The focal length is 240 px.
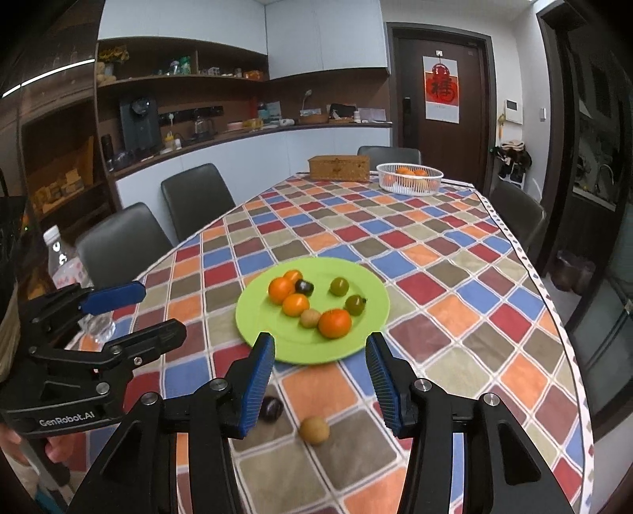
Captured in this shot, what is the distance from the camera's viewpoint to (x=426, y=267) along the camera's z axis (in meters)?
0.423

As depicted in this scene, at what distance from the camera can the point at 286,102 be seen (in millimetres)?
1942

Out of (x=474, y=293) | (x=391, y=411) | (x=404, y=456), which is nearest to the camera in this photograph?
(x=391, y=411)

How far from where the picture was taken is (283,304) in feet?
1.102

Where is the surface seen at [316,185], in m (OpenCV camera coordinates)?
(-0.015, -0.348, 0.932)

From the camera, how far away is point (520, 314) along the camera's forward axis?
295 millimetres

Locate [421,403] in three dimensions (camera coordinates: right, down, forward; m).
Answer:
(0.035, 0.045, 0.070)

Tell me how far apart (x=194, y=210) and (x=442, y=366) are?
1156mm

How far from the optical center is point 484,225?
0.568 meters

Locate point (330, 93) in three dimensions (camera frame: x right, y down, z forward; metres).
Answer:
(0.092, -1.627, 1.784)

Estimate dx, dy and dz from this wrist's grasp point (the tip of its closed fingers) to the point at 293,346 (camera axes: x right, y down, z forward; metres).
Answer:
(-0.034, 0.053, 0.156)

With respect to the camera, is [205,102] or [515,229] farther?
[205,102]

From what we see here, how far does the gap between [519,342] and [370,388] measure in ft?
0.768

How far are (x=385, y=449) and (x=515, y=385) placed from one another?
18.3 cm

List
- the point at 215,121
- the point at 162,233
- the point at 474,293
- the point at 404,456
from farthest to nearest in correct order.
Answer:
the point at 215,121 > the point at 162,233 > the point at 474,293 > the point at 404,456

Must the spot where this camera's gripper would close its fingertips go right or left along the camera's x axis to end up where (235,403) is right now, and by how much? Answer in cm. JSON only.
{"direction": "left", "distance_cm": 3.0}

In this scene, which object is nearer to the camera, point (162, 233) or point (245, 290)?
point (245, 290)

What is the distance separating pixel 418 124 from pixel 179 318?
2.401 meters

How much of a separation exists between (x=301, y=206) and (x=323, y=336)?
0.520 m

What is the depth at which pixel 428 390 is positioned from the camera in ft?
0.242

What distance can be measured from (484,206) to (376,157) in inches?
26.92

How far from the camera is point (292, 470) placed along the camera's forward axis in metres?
0.170

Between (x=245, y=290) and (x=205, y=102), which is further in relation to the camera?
(x=205, y=102)

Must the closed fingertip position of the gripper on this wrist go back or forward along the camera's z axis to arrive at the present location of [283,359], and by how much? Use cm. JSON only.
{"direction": "forward", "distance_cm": 13.1}

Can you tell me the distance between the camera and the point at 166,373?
10.20 inches

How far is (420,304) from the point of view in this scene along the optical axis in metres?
0.344

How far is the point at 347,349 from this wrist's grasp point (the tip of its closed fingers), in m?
0.151
